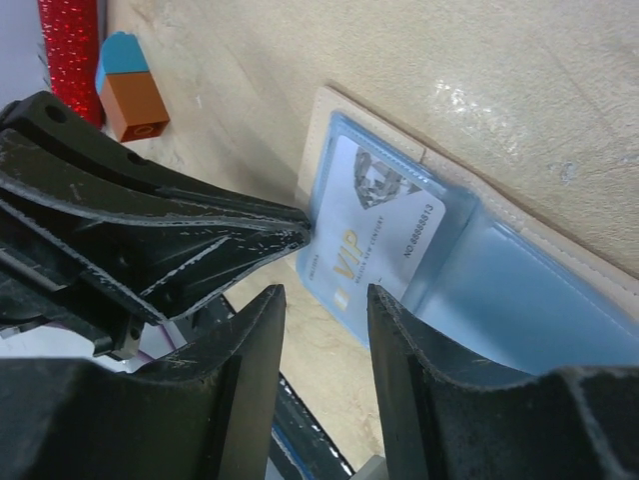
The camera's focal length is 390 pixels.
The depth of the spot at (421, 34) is 12.9 centimetres.
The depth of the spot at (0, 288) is 14.2 centimetres.
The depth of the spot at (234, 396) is 7.1 centimetres.
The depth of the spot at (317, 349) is 24.7 centimetres.
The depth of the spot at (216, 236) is 17.3 centimetres.
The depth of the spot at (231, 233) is 17.4 centimetres.
